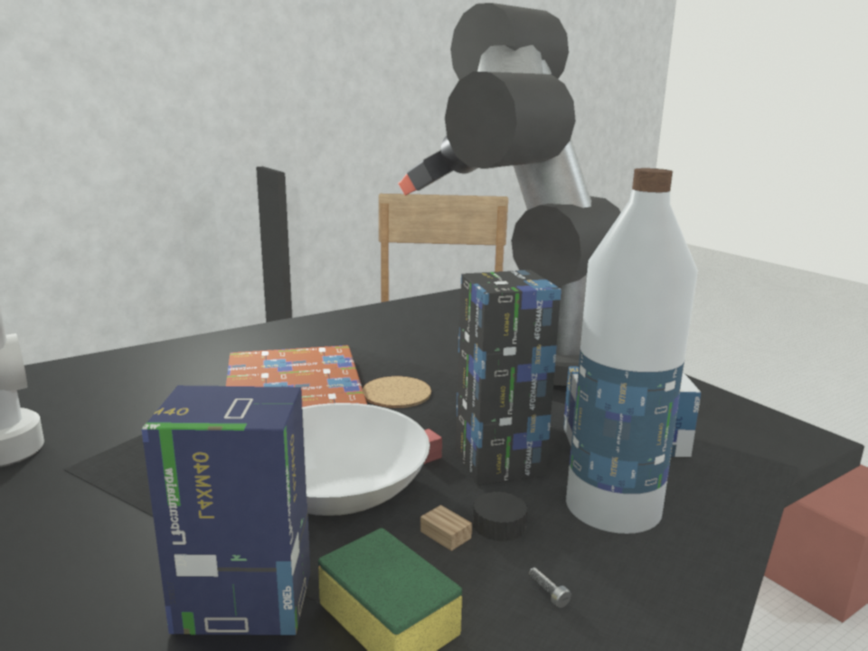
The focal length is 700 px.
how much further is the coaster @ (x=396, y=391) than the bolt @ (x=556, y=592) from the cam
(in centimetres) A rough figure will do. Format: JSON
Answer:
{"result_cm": 36}
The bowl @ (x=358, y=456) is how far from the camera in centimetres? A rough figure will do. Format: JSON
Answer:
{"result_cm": 72}
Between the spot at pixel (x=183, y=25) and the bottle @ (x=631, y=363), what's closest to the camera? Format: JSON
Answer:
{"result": "bottle @ (x=631, y=363)"}
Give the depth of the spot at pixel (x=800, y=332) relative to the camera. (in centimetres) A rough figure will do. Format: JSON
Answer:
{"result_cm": 363}
